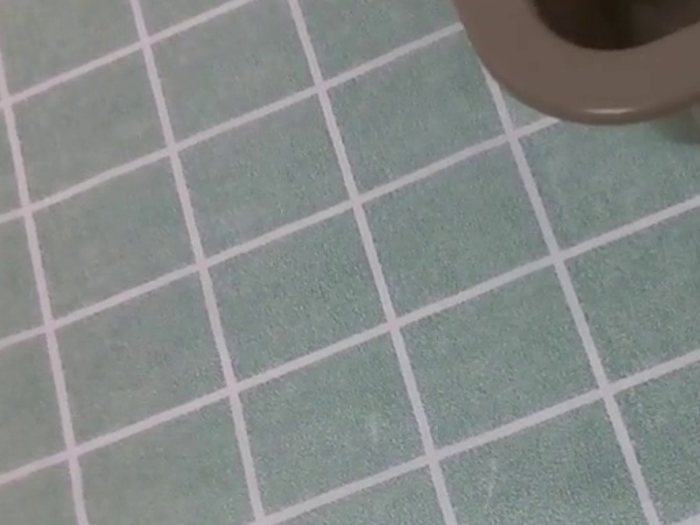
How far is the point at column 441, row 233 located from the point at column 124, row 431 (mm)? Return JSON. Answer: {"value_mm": 101}
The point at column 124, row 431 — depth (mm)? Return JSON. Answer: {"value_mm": 347}
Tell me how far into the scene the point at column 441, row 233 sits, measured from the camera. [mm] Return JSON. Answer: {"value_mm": 332}
